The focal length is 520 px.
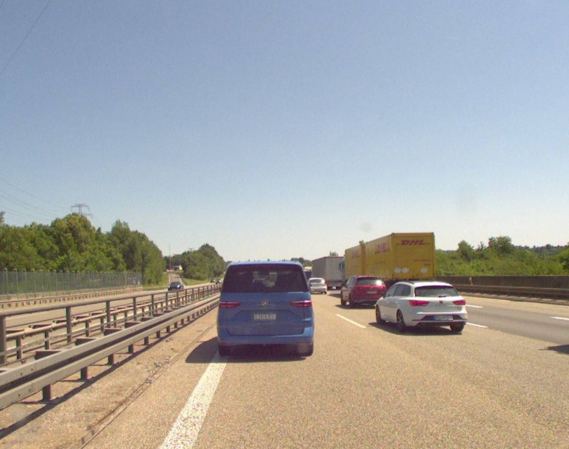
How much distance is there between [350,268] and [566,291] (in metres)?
18.9

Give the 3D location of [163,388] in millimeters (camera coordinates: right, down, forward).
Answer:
(-1723, 2284, 7091)

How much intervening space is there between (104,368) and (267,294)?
3141mm

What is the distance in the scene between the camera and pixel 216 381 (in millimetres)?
7542

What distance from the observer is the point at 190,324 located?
16775 mm

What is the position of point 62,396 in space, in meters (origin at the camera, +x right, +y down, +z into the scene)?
(-2.73, 2.08, 6.06)

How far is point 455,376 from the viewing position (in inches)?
307

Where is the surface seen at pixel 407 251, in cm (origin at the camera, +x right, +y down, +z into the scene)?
(706, 165, 3077)

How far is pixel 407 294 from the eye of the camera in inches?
569

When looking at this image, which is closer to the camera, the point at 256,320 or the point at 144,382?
the point at 144,382

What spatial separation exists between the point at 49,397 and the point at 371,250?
103 ft

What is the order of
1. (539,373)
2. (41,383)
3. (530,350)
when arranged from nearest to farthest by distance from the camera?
(41,383) < (539,373) < (530,350)

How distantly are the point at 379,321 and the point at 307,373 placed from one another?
30.7 ft

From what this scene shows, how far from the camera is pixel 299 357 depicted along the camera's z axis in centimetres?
972

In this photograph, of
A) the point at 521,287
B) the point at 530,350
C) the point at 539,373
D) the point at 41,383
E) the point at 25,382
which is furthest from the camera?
the point at 521,287

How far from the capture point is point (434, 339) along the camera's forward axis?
12.8 m

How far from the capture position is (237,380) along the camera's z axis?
299 inches

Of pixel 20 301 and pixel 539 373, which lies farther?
pixel 20 301

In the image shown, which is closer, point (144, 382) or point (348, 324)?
point (144, 382)

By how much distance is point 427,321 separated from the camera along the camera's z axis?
45.1 ft

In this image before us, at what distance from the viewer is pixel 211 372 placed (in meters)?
8.24

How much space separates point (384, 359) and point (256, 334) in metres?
2.41

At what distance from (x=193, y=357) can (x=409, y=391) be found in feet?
15.2
